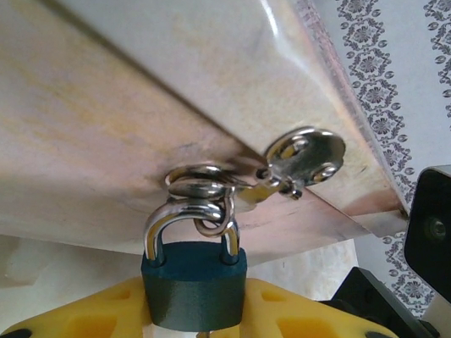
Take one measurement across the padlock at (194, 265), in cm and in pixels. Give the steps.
True span ≈ 2.6 cm
Opposite edges: (141, 265), (246, 265)
Span in pixels = 246 - 141 = 105 px
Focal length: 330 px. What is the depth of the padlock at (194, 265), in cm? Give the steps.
Distance from the camera = focal length · true span / span in pixels = 330 · 2.6 / 105 = 8.2 cm
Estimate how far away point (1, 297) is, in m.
0.117
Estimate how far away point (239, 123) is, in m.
0.061
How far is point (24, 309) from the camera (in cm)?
12.2
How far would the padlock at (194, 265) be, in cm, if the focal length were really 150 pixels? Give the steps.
Distance from the camera = focal length · true span / span in pixels = 150 · 2.6 / 105 = 3.7 cm
